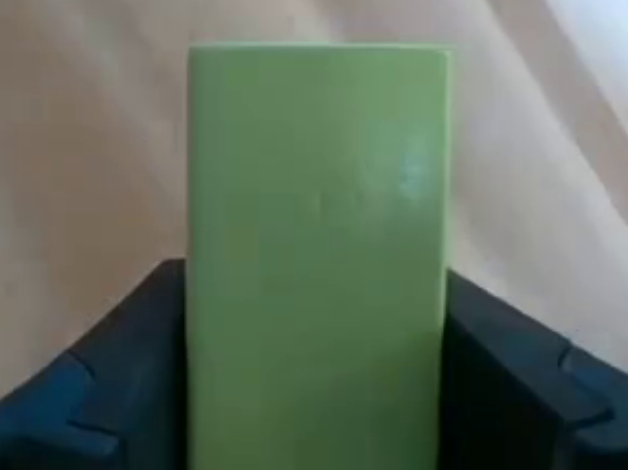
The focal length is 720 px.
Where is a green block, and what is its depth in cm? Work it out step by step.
Location: (319, 119)
Edges: (187, 301), (442, 304)
Size in the image = √((442 − 187)² + (304 − 301)²) = 255 px
Real size ≈ 2.8 cm
Distance = focal length × real size / size in the image = 720 × 2.8 / 255 = 7.9 cm
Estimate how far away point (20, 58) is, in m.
0.15
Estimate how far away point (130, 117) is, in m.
0.16
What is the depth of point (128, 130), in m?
0.16
